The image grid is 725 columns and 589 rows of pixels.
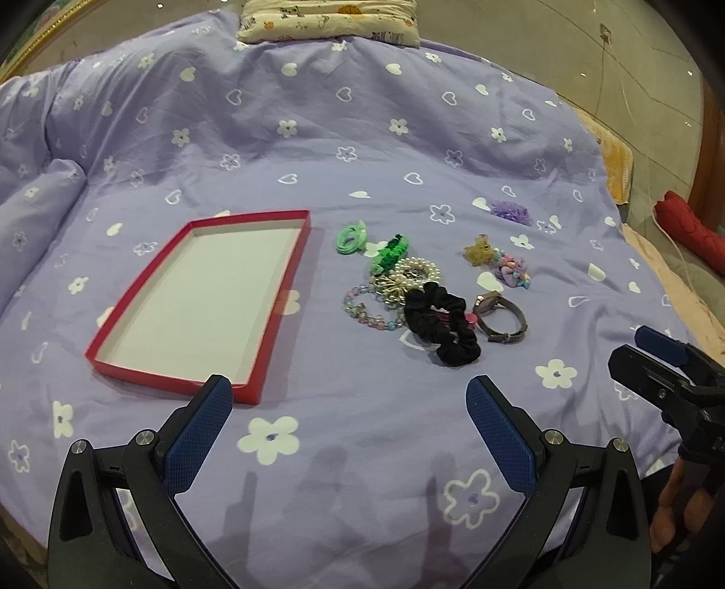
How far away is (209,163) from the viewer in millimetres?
484

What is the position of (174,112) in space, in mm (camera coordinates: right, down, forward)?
(-384, -406, 421)

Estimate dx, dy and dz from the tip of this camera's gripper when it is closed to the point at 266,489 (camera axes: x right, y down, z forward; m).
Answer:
(-0.051, 0.084, 0.008)

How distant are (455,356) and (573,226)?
2.027ft

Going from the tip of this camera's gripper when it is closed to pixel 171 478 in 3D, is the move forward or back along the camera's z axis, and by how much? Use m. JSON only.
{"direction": "back", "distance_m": 0.075}

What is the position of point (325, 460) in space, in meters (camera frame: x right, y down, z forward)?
(-0.015, 0.103, 0.156)

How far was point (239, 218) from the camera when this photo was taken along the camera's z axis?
1.315 ft

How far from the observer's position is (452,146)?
53.8 centimetres

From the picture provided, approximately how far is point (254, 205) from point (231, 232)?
0.071 meters

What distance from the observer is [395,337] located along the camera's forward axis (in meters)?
0.254

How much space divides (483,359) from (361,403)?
4.64 inches

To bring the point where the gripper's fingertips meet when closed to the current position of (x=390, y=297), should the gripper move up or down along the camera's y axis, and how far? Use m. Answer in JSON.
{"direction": "up", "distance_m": 0.035}

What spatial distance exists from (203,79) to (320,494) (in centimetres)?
70.9

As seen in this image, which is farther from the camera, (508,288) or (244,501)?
(508,288)

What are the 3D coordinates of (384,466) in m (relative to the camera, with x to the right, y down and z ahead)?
(0.022, 0.107, 0.153)

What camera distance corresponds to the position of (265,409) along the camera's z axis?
0.191m

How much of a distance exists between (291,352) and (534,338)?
0.247 m

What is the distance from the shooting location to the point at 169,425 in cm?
6.9

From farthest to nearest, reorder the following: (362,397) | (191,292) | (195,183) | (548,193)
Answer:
1. (548,193)
2. (195,183)
3. (191,292)
4. (362,397)

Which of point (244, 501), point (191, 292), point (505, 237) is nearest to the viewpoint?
point (244, 501)

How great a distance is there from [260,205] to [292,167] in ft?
0.412

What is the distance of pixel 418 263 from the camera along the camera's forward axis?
0.326 meters

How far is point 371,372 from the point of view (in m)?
0.221

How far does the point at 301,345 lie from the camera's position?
244 mm

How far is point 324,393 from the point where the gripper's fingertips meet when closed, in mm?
86

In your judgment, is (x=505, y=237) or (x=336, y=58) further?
(x=336, y=58)

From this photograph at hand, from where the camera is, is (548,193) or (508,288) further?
(548,193)
